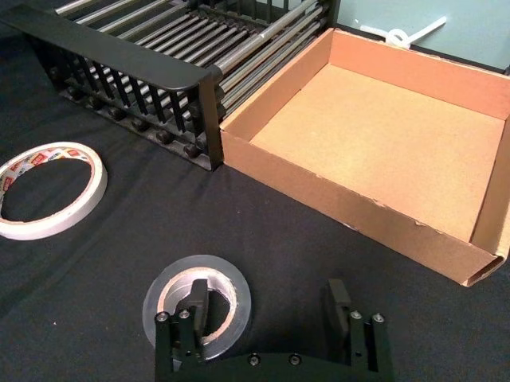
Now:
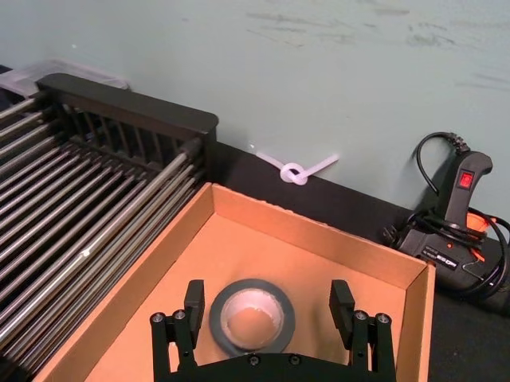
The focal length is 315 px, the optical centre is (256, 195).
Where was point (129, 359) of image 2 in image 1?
[274, 139]
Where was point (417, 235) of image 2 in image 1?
out of view
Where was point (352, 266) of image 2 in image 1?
[454, 101]
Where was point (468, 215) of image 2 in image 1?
out of view
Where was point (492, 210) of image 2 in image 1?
out of view
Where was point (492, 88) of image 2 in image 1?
out of view
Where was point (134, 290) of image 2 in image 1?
[278, 91]
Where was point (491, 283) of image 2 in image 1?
out of view
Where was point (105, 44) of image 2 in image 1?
out of view
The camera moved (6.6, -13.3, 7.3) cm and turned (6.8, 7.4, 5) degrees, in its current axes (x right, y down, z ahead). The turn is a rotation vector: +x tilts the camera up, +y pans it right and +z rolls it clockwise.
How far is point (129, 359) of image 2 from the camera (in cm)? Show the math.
Match in image 1: (274, 139)
Lens distortion: small
Corrected for the turn = (274, 139) rotated by (-6.8, -7.4, -5) degrees = (230, 177)
Shift in y = 177 - 359 = -182 px
Pixels from centre = 177 - 195 = -18 px
Depth = (focal length * move down - pixels from centre * move ahead) / shift = (315 * (-13.3) - (-18) * 7.3) / (-182) = (-4189.5 - (-131.4)) / (-182) = -4058.1 / (-182) = 22.3 cm
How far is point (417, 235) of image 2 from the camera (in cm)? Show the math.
Match in image 1: out of view, so can't triangulate
Depth ≈ 24.8 cm
